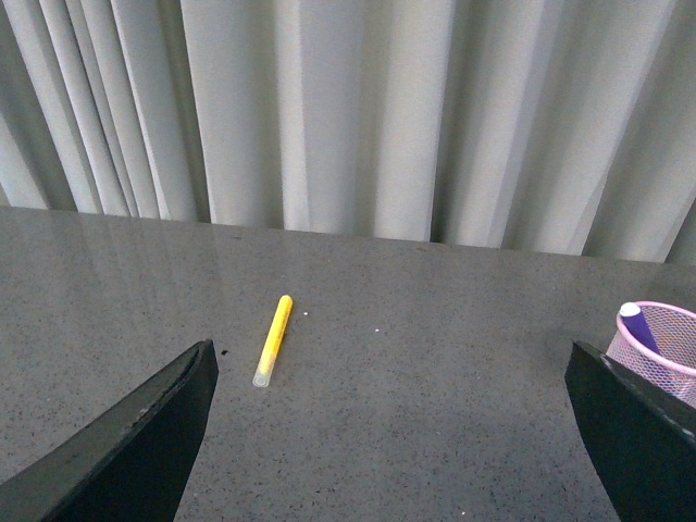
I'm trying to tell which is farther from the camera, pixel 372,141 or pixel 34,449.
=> pixel 372,141
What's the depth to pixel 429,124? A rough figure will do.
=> about 58 cm
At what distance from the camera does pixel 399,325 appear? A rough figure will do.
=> about 50 cm
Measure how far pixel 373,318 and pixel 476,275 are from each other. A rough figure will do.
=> about 18 cm
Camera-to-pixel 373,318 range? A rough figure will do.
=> about 51 cm
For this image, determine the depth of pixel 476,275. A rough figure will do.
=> about 61 cm
